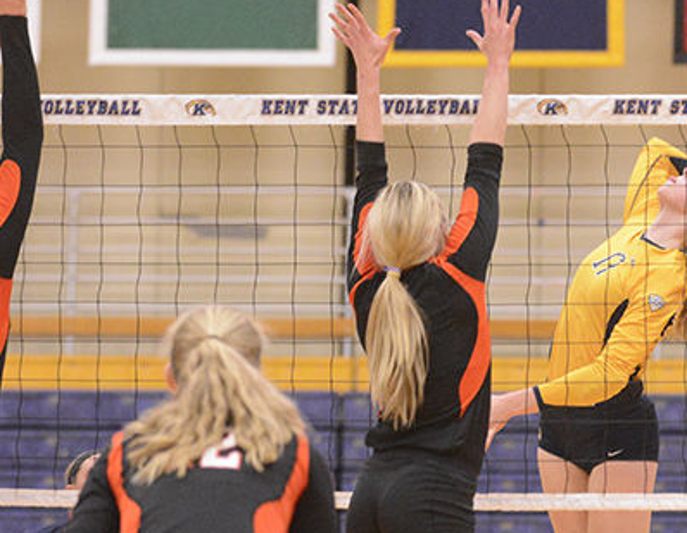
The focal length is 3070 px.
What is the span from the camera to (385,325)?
878 centimetres

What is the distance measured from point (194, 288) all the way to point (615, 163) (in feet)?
12.3

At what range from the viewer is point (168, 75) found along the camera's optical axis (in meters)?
28.2

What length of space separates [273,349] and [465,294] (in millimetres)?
14473

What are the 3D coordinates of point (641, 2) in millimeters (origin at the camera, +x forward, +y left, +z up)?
(27922, -2710, 2403)

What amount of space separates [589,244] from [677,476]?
4465 mm

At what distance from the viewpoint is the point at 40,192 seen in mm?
26119

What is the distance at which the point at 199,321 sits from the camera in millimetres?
6842

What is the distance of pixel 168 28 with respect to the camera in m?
24.9

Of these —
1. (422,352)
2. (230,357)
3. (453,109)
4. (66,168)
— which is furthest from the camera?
(66,168)

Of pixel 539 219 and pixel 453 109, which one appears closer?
pixel 453 109

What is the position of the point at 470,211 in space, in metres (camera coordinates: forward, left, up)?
(9.04, -0.37, 0.16)

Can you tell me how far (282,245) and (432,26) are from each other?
3.16 metres

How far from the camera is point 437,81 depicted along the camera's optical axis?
27762 millimetres

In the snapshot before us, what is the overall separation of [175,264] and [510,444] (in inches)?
197

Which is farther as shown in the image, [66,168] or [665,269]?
[66,168]

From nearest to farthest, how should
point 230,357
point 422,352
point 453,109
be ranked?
point 230,357 < point 422,352 < point 453,109

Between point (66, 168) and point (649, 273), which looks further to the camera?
point (66, 168)

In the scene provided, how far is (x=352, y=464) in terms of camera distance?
835 inches

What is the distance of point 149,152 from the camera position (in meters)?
27.9

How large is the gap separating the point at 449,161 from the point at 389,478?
53.7ft

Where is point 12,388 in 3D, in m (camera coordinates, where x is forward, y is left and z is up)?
(21.95, 2.35, -0.87)

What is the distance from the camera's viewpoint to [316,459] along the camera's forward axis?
6742 mm
